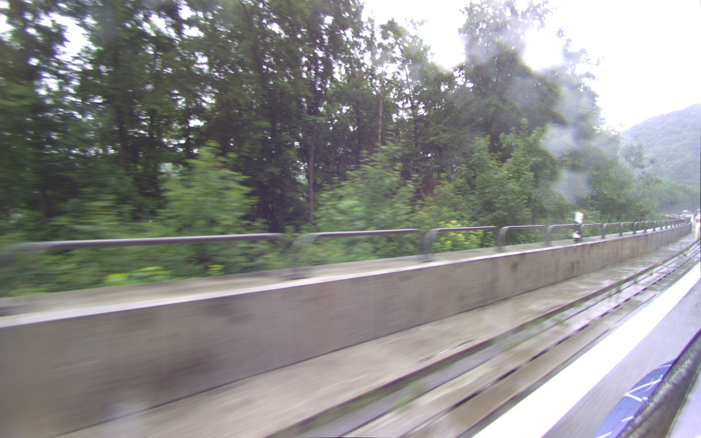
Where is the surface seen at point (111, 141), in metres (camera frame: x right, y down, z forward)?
(-11.25, -3.40, 17.42)

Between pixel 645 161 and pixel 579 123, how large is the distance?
904cm

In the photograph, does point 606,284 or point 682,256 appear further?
point 682,256

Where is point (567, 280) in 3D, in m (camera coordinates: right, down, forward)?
(4.43, 1.27, 7.25)

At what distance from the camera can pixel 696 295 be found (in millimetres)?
6711

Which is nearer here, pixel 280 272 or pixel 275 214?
pixel 280 272

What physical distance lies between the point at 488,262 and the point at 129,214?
1596 cm

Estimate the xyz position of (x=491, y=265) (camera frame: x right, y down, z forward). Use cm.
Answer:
(219, 73, 545)

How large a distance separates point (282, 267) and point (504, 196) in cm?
965

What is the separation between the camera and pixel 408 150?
85.4 ft

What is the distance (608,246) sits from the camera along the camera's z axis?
944 cm

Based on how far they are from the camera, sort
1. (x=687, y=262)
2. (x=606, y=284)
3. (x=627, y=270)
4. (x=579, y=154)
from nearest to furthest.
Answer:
(x=606, y=284)
(x=627, y=270)
(x=687, y=262)
(x=579, y=154)

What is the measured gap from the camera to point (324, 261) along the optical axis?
842 cm

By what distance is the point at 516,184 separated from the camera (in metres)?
15.8

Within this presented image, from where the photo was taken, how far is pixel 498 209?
1458 centimetres

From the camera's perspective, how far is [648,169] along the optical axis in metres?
35.7

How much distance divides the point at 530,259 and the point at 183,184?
7734mm

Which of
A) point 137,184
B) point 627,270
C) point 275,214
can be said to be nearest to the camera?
point 627,270

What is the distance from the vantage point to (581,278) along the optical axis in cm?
757

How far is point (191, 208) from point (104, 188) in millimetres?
7775

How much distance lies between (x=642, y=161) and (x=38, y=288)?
45.6 m

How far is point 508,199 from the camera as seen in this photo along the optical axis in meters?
14.8
